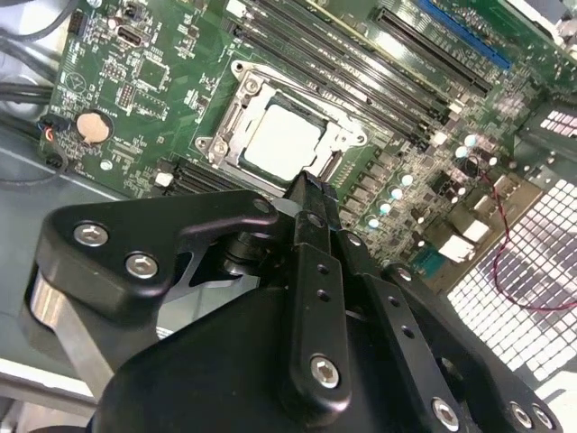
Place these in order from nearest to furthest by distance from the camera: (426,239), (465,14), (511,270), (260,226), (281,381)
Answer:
1. (281,381)
2. (260,226)
3. (465,14)
4. (511,270)
5. (426,239)

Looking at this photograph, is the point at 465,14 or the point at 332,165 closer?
the point at 465,14

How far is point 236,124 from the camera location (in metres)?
0.236

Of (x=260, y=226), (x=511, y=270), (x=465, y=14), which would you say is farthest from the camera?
(x=511, y=270)

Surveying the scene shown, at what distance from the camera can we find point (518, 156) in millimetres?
257

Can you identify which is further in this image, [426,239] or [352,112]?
[426,239]

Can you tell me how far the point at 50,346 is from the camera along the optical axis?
79 mm

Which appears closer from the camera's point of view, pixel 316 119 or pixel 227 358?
pixel 227 358

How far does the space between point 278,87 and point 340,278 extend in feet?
0.549

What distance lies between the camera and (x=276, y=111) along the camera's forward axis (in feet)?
0.758

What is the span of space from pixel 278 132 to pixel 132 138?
0.329ft

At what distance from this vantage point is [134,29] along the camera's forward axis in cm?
20.4

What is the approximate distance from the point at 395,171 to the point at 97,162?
0.214 m

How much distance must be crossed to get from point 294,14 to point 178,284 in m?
0.181

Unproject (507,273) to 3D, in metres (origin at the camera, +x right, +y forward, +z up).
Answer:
(0.147, 0.237, -0.040)

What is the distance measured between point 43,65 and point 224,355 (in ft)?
0.835

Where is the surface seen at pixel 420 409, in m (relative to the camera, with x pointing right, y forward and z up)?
(0.024, 0.064, -0.036)

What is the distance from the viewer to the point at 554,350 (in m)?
0.191

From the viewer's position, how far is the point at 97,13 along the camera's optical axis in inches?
8.14

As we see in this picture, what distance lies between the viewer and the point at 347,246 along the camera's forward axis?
0.123 meters

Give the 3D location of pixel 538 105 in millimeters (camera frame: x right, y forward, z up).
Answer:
(175, 246, 75)

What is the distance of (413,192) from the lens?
0.273 meters

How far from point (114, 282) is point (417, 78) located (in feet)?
0.745
